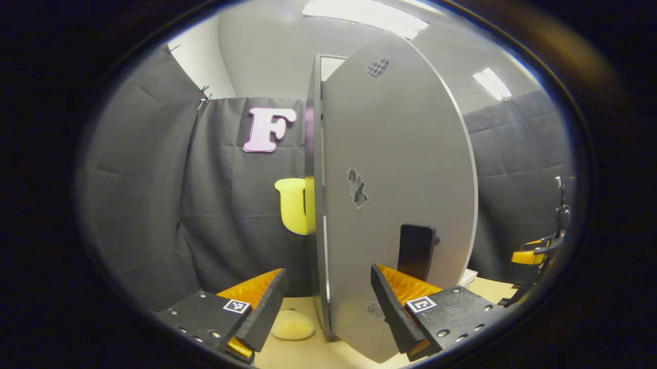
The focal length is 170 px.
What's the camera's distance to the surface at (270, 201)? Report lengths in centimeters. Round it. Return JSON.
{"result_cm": 75}
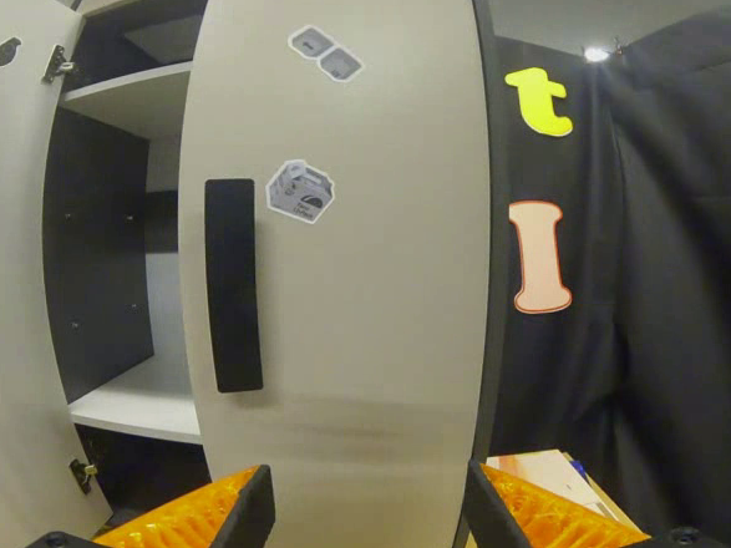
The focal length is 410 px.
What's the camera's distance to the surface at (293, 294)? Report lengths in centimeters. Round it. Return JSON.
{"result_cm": 31}
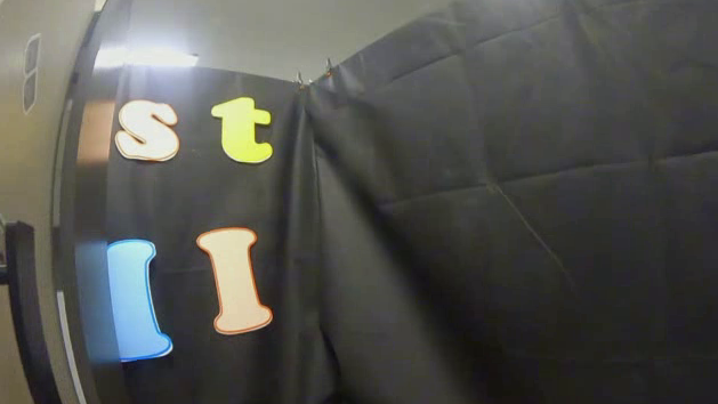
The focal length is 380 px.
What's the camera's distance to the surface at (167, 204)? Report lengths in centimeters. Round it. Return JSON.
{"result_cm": 84}
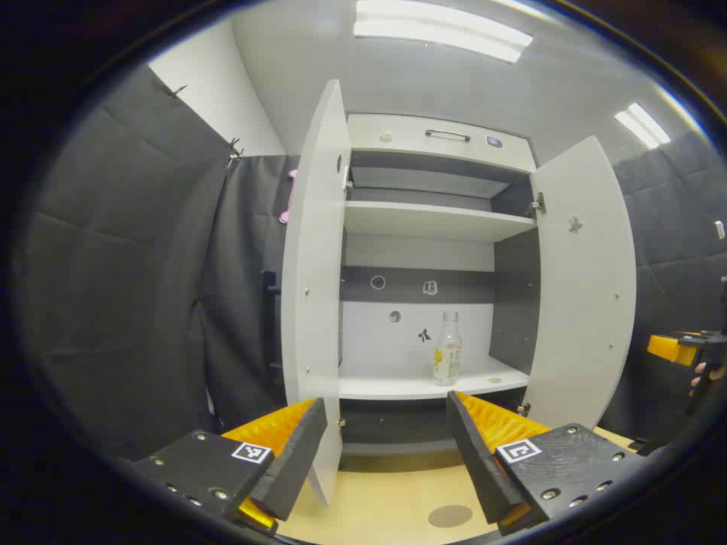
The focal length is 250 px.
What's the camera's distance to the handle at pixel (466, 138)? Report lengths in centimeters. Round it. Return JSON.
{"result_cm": 52}
